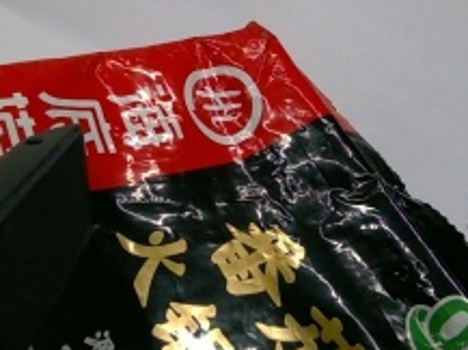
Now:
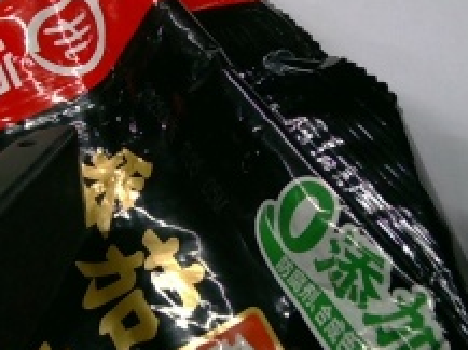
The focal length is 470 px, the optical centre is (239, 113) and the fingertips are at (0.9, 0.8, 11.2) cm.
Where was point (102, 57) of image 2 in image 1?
[250, 136]
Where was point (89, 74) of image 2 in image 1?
[234, 147]
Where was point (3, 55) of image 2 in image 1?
[162, 100]
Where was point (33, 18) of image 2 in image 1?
[188, 76]
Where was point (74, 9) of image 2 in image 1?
[227, 84]
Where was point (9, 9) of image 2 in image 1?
[161, 58]
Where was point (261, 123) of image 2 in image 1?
[417, 246]
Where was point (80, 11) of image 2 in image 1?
[234, 89]
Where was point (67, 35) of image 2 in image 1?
[215, 103]
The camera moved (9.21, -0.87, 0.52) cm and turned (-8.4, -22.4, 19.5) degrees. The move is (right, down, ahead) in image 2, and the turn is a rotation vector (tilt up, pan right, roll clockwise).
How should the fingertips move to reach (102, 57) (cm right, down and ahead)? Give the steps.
Match in image 1: (250, 136)
Lens distortion: small
Without the rotation = (250, 136) rotated by (8.4, 22.4, -19.5) degrees = (438, 27)
Shift in x = 438 − 102 = 336 px
Pixels from centre = 438 − 239 = 199 px
Depth = (focal length × move right − pixels from centre × move ahead) / shift = (470 × 9.21 − 199 × 0.52) / 336 = (4328.7 − 103.48) / 336 = 4225.22 / 336 = 12.6 cm
Right of the camera = (x − centre x) × depth / focal length = (102 − 239) × 12.6 / 470 = -3.7 cm
Down from the camera = (y − centre y) × depth / focal length = (57 − 113) × 12.6 / 470 = -1.5 cm
Offset = (right, down, depth) − fingertips = (-3.7, -1.5, 12.6) − (0.9, 0.8, 11.2) = (-4.6, -2.3, 1.4) cm
Would the fingertips close on that exact spot? no
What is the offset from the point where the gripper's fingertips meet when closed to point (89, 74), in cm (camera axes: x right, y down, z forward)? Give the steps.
Match in image 1: (234, 147)
Lens distortion: small
Without the rotation = (234, 147) rotated by (8.4, 22.4, -19.5) degrees = (424, 45)
Shift in x = 424 − 89 = 335 px
Pixels from centre = 424 − 239 = 185 px
Depth = (focal length × move right − pixels from centre × move ahead) / shift = (470 × 9.21 − 185 × 0.52) / 335 = (4328.7 − 96.2) / 335 = 4232.5 / 335 = 12.6 cm
Right of the camera = (x − centre x) × depth / focal length = (89 − 239) × 12.6 / 470 = -4.0 cm
Down from the camera = (y − centre y) × depth / focal length = (74 − 113) × 12.6 / 470 = -1.0 cm
Offset = (right, down, depth) − fingertips = (-4.0, -1.0, 12.6) − (0.9, 0.8, 11.2) = (-4.9, -1.8, 1.4) cm
Would the fingertips close on that exact spot? no
